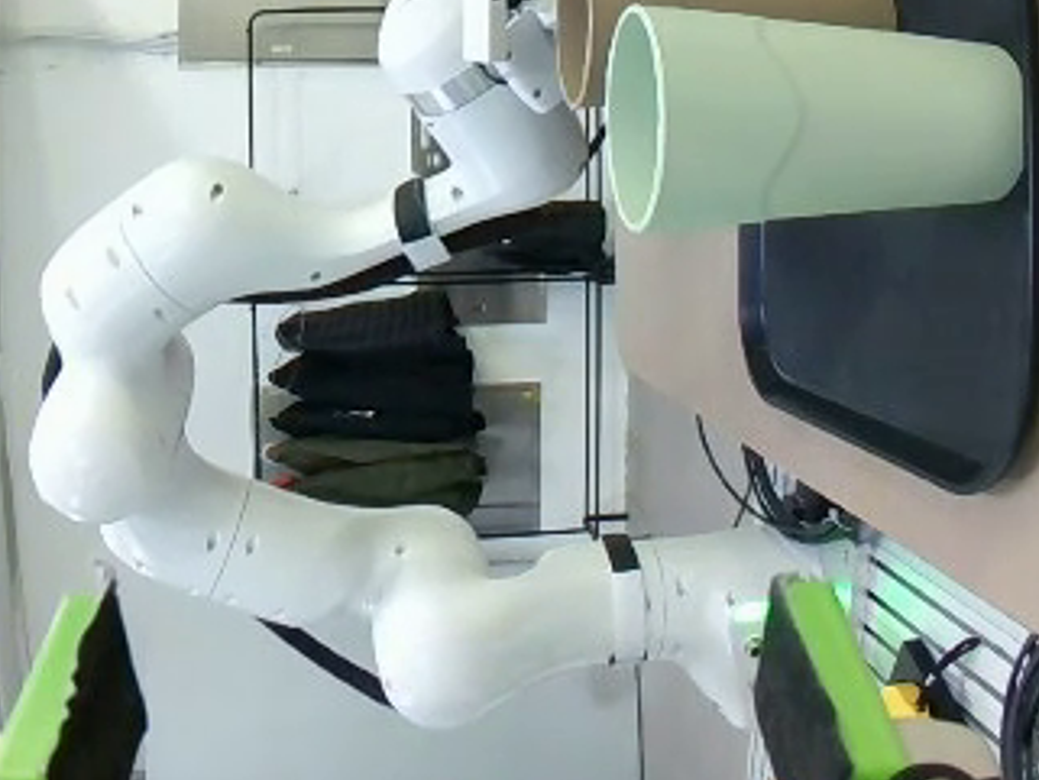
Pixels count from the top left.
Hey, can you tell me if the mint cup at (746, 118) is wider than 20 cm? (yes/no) No.
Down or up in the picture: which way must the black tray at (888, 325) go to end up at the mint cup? Up.
